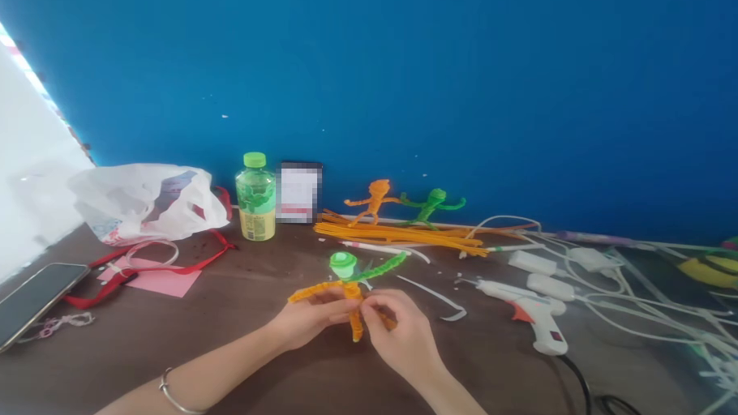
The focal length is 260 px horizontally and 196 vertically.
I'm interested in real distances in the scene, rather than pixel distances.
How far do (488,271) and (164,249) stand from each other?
0.567 metres

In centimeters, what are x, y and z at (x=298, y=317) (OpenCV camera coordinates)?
(-7.5, 16.5, 27.1)

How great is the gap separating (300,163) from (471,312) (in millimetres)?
406

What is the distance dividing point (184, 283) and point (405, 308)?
0.311m

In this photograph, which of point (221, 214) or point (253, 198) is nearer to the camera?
point (221, 214)

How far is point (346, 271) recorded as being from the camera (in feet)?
0.992

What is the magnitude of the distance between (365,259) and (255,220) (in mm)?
214

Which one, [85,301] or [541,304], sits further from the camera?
[541,304]

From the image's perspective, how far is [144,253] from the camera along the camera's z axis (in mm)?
347

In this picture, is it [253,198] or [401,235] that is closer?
[253,198]

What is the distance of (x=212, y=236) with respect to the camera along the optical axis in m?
0.417

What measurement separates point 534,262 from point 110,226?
747mm

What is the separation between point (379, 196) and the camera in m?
0.502

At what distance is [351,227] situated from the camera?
52.1cm

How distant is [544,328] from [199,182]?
0.528 meters

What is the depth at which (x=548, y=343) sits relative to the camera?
0.394 meters

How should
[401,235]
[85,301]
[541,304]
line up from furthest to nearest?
[401,235]
[541,304]
[85,301]

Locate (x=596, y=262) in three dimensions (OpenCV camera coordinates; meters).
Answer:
(0.377, 0.135, 0.601)

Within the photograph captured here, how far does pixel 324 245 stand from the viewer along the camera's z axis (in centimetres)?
47.8

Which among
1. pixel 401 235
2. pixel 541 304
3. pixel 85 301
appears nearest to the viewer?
pixel 85 301

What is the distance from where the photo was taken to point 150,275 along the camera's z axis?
310 millimetres

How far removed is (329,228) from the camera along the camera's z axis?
19.69 inches

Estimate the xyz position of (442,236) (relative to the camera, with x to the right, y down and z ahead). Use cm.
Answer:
(13.3, 7.7, 56.8)
